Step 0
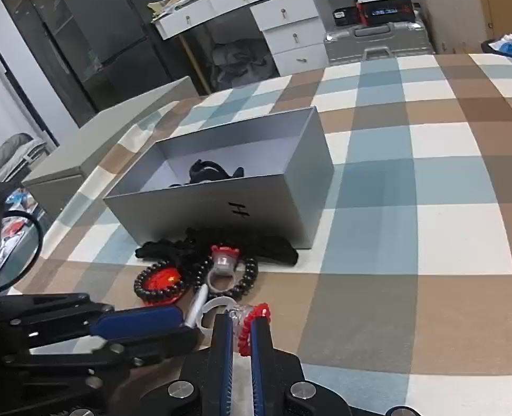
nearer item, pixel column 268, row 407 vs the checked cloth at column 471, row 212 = pixel column 268, row 407
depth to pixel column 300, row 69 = 171 centimeters
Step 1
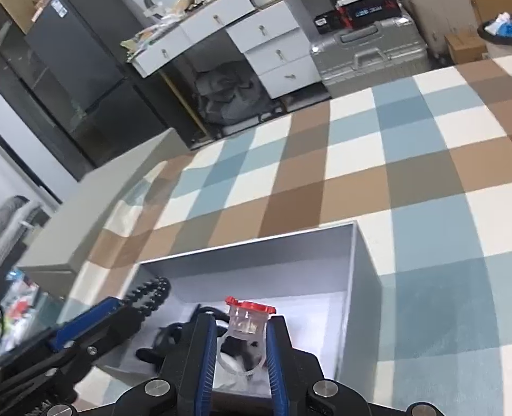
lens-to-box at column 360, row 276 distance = 16 centimeters
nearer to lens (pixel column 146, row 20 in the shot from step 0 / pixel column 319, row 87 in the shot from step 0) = pixel column 319, row 87 in the shot from step 0
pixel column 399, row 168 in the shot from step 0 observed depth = 26 centimeters
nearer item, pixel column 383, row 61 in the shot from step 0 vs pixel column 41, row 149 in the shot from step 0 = pixel column 383, row 61 in the shot from step 0
